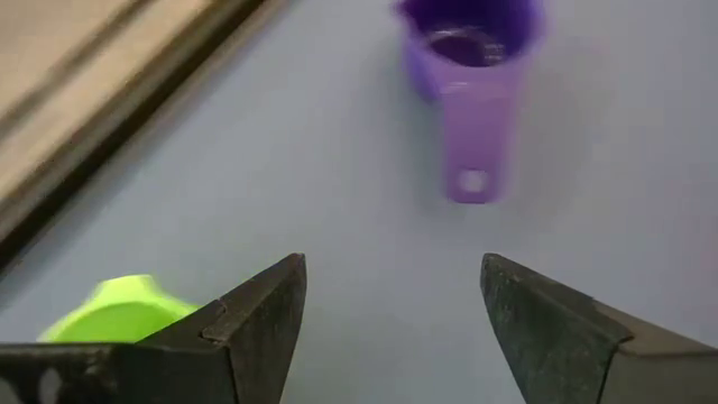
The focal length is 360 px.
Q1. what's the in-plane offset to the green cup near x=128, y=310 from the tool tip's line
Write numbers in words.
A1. eleven centimetres to the left, then four centimetres down

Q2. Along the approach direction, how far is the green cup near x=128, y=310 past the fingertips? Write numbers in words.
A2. three centimetres

